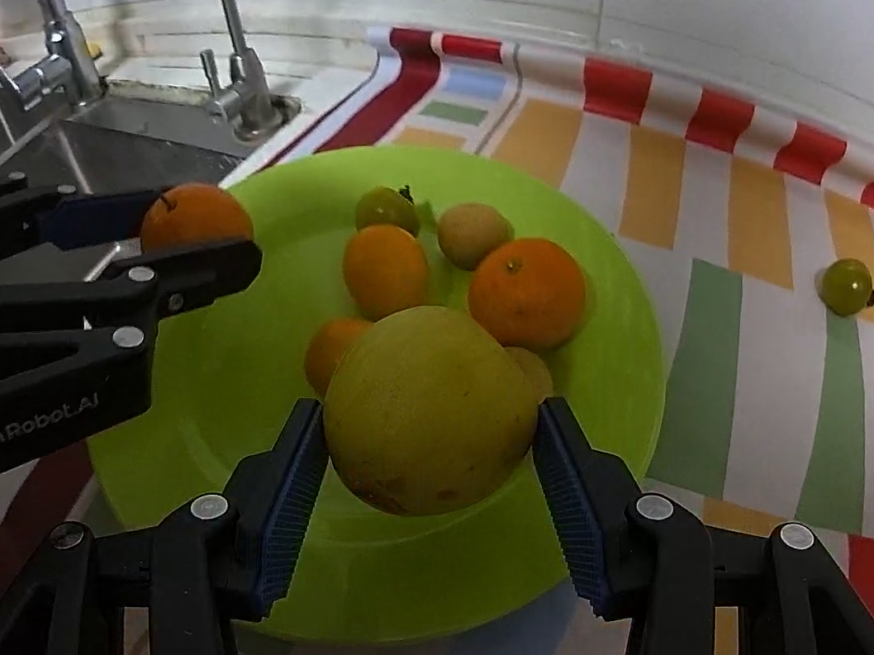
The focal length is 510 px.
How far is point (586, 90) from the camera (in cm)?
30.1
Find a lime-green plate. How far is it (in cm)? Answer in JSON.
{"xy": [374, 577], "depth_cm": 12.5}
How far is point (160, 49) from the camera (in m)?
0.447
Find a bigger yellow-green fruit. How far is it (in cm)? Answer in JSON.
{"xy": [429, 417], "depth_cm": 9.9}
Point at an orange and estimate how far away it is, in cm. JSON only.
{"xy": [526, 294], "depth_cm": 16.6}
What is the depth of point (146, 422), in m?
0.159
